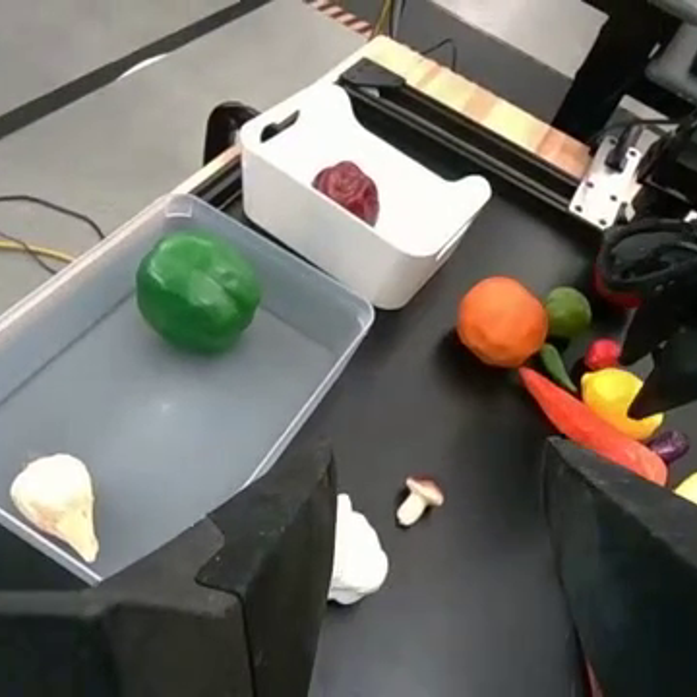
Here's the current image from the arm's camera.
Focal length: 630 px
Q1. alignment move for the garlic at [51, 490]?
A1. 8.0 inches left / 5.5 inches down

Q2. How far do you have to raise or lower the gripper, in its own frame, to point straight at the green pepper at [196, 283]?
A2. 1.8 inches down

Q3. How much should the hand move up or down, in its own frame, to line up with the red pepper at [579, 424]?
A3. 6.8 inches down

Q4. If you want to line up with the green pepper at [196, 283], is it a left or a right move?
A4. left

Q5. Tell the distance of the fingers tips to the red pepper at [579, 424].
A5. about 17.0 inches

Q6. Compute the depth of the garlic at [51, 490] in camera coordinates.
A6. about 14.1 inches

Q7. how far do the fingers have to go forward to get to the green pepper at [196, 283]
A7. about 12.8 inches

